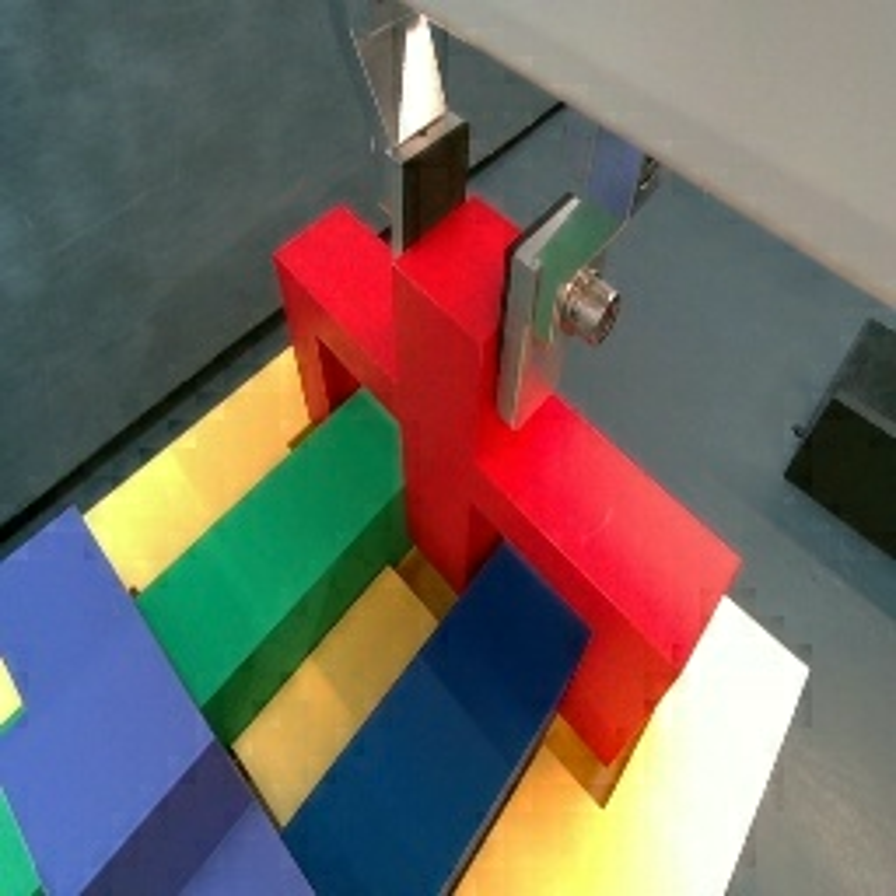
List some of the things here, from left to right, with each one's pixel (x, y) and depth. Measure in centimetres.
- dark blue block: [113, 782]; 9.9 cm
- yellow board: [162, 509]; 21.6 cm
- green block: [243, 607]; 16.7 cm
- yellow board: [327, 698]; 18.2 cm
- dark blue block: [407, 806]; 13.7 cm
- green block: [589, 225]; 10.7 cm
- yellow board: [684, 806]; 16.8 cm

